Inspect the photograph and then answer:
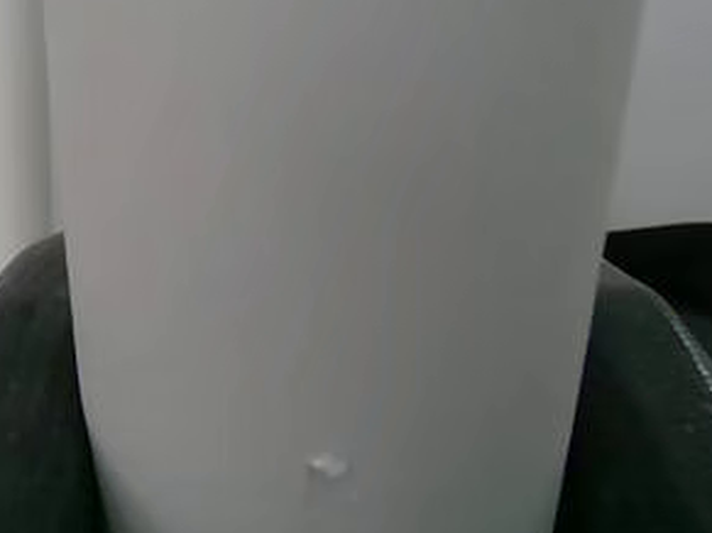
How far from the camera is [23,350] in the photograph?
0.214 ft

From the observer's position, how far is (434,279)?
5.6 cm

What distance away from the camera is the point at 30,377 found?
0.208 feet

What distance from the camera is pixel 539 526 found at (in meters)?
0.07

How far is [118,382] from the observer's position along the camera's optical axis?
0.06 meters

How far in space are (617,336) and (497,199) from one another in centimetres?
2.1

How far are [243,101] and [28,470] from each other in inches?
0.99

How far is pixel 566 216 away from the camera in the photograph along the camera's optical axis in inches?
2.32

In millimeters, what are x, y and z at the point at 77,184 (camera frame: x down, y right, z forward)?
(-5, -17, 58)

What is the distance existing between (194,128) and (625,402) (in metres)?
0.03

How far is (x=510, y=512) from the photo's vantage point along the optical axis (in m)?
0.06

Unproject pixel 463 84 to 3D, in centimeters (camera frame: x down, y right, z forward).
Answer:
(-1.0, 0.6, 5.4)

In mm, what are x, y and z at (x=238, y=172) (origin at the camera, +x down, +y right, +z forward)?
(-5, -6, 54)

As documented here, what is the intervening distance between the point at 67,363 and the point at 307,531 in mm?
20

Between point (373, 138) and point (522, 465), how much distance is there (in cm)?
2.3

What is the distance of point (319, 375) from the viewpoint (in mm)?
56

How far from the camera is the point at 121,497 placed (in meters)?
0.06
